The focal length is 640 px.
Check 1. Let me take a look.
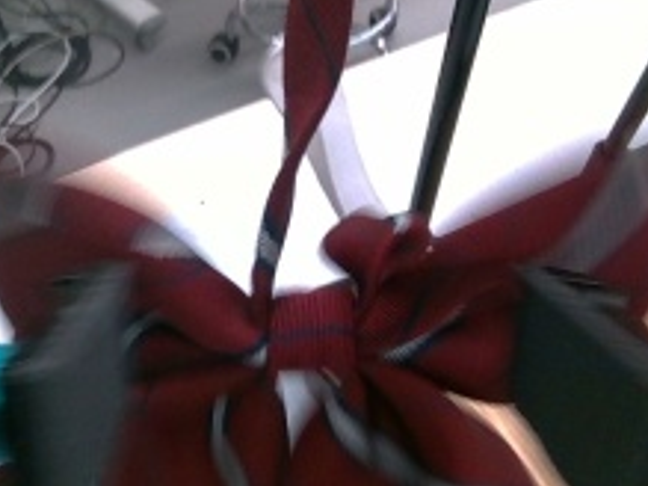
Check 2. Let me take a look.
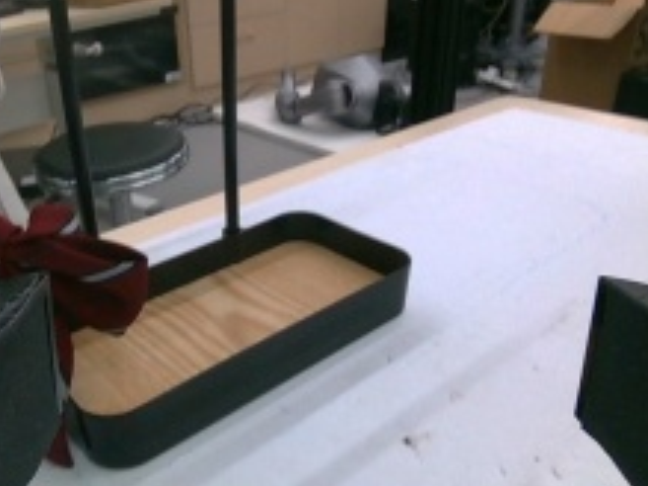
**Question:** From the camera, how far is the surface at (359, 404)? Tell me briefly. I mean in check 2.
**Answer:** 29.7 cm or so.

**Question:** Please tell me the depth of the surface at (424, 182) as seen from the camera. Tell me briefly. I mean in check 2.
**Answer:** Approximately 54.2 cm.

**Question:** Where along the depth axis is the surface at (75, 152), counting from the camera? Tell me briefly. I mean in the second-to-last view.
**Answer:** The camera is 121.8 cm from the surface at (75, 152).

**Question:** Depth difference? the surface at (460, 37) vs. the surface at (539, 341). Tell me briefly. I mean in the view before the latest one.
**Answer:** The gap is 6.6 cm.

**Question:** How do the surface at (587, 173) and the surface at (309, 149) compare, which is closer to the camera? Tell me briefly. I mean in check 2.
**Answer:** Looks like the surface at (587, 173).

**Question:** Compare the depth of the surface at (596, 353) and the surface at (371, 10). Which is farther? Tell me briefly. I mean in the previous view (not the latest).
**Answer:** I'd go with the surface at (371, 10).

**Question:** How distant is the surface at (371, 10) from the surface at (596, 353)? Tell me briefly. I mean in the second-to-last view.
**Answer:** Roughly 142.9 cm.

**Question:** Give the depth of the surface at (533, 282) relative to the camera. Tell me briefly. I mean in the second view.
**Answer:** 40.0 cm or so.

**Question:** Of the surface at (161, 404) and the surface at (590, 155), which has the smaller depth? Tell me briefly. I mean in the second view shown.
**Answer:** The closer one is the surface at (161, 404).

